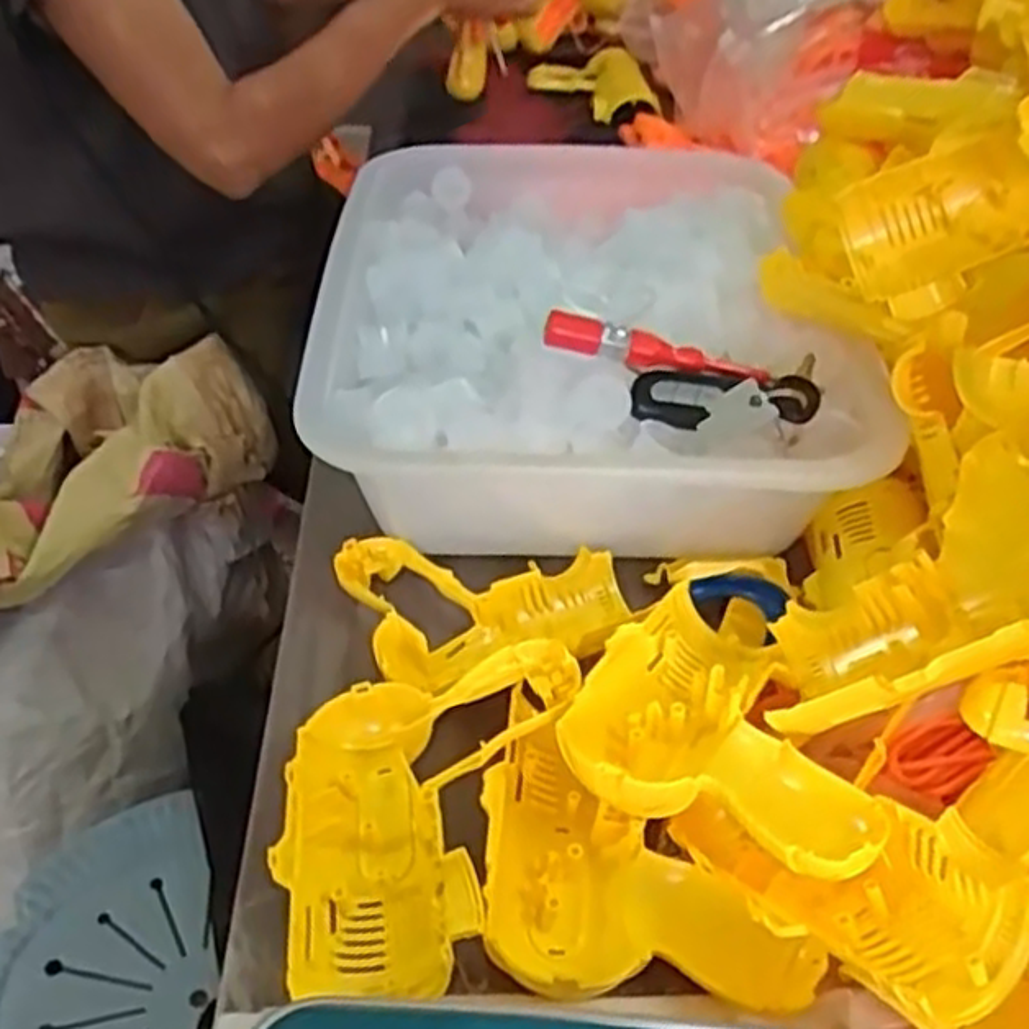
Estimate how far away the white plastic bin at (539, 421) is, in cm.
64.6
